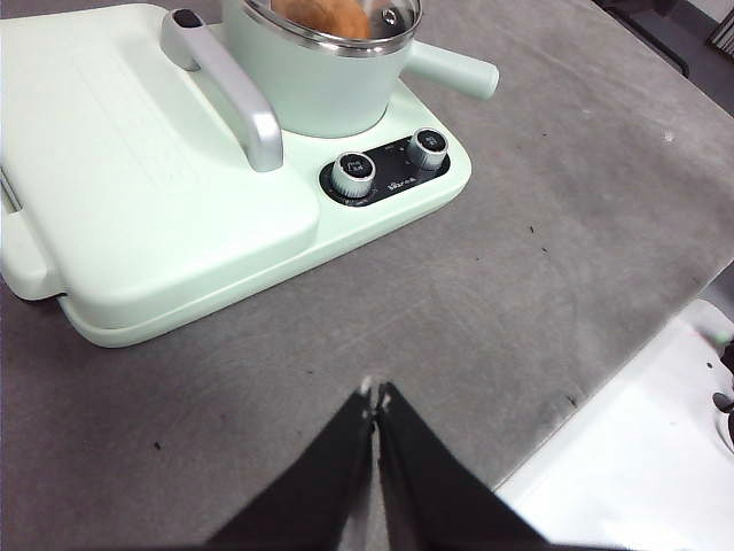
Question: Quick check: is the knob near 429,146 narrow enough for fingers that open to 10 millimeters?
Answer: No.

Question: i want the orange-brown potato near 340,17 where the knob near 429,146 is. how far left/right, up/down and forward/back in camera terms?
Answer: Right: 75 millimeters, then down: 91 millimeters, then forward: 40 millimeters.

